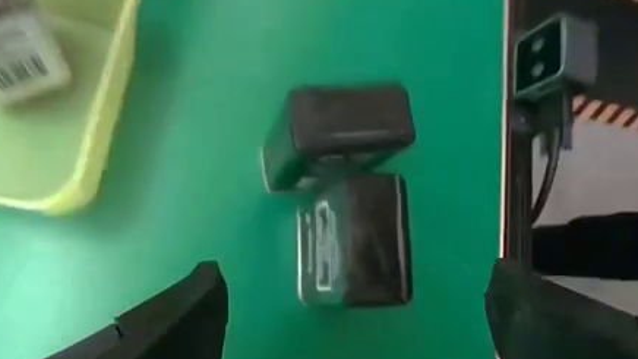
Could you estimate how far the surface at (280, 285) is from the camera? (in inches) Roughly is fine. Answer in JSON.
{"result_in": 11}
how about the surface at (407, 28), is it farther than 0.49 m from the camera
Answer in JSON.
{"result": false}
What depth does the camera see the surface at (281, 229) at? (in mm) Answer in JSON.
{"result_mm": 279}
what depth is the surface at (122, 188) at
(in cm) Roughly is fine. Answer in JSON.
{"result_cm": 26}
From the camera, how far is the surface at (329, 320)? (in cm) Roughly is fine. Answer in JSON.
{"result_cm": 27}
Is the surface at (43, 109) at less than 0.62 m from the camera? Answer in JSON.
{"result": true}
